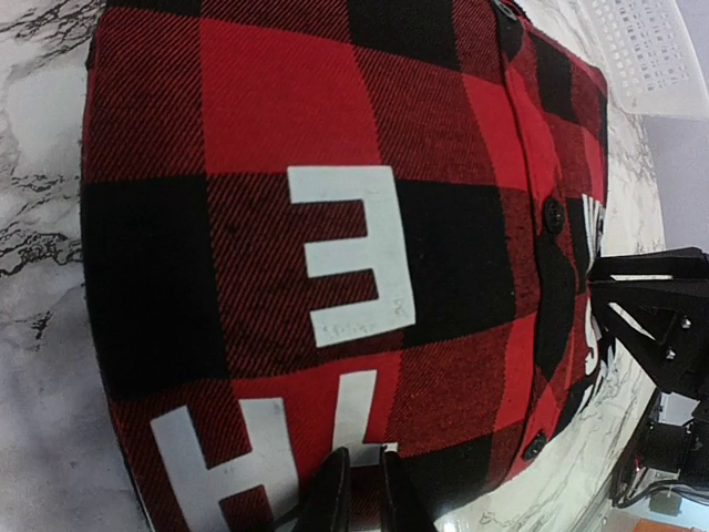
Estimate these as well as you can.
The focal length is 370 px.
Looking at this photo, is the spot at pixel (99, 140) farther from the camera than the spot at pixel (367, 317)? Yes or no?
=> no
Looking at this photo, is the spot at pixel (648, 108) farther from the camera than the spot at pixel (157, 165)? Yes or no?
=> yes
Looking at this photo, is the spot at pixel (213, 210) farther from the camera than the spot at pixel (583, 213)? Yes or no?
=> no
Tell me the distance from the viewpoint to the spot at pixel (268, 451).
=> 7.6 cm
